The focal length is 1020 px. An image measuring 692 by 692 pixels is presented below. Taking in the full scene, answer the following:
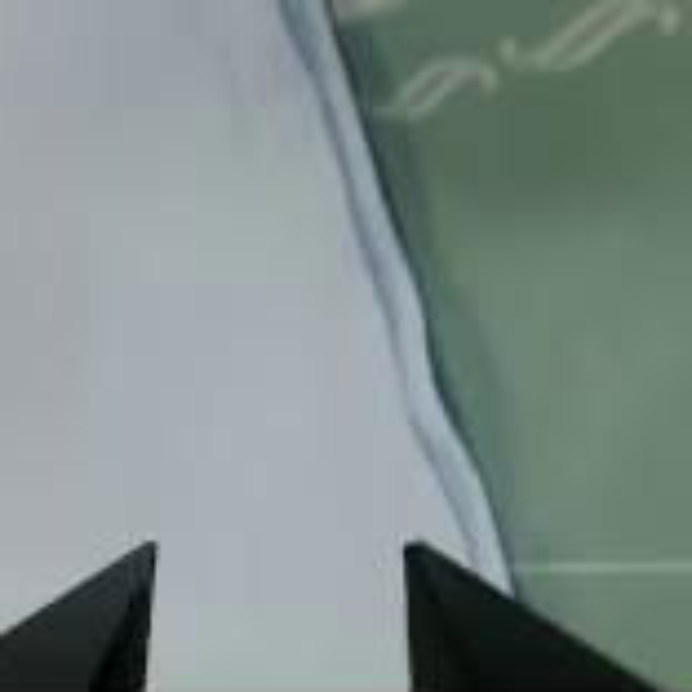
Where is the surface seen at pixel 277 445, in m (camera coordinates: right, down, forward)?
(-0.019, 0.028, 0.280)

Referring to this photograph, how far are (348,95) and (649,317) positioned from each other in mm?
81

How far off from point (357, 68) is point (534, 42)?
4.1 centimetres

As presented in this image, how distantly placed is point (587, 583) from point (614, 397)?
0.051m

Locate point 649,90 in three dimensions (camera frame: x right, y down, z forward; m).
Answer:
(0.056, -0.047, 0.196)

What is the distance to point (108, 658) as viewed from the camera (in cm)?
15.3

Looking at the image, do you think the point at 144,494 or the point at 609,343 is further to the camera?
the point at 144,494

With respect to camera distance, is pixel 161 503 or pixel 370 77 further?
pixel 161 503

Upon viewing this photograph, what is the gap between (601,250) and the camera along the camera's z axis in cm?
21.1

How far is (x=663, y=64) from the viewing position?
193 mm

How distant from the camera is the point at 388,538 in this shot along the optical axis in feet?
0.892

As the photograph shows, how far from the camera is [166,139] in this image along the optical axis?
0.857 ft

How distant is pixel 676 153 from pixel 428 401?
83mm

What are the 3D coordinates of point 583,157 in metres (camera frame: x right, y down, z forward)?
(0.047, -0.037, 0.206)

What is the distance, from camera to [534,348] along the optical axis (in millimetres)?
227

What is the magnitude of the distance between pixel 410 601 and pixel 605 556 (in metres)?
0.069

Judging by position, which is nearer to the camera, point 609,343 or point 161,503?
point 609,343

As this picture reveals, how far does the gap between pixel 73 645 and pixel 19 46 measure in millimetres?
192

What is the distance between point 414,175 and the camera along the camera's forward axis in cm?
22.8

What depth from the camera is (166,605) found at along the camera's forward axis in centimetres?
33.5

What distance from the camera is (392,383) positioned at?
0.252m
